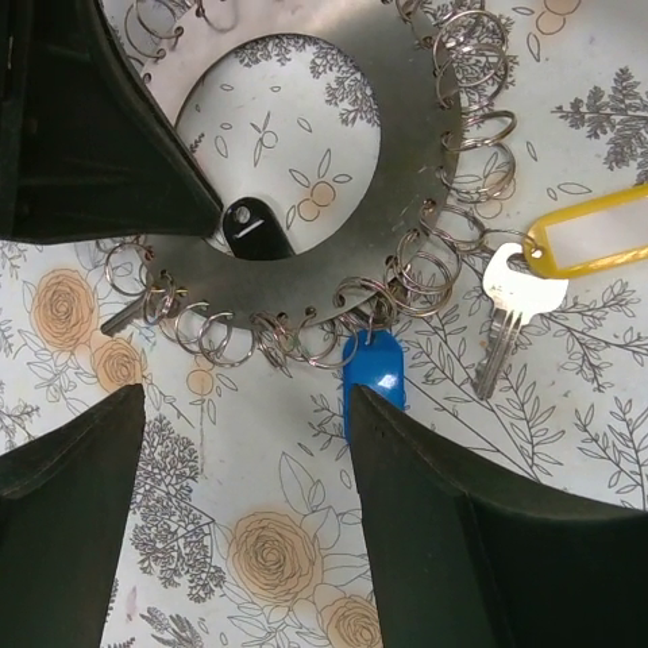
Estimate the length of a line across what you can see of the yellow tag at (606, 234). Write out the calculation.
True size ~ 2.2 cm
Edge pixels: (596, 198), (616, 266)
Size in the image = sqrt((616 - 596)**2 + (266 - 198)**2) = 71 px
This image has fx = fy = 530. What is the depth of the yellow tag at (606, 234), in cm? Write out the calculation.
Distance from the camera = focal length * true size / size in the image = 530 * 2.2 / 71 = 16.4 cm
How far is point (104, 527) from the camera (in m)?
0.11
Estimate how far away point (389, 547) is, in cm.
10.5
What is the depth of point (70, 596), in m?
0.09
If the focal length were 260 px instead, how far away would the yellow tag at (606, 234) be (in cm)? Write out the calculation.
Distance from the camera = focal length * true size / size in the image = 260 * 2.2 / 71 = 8.1 cm
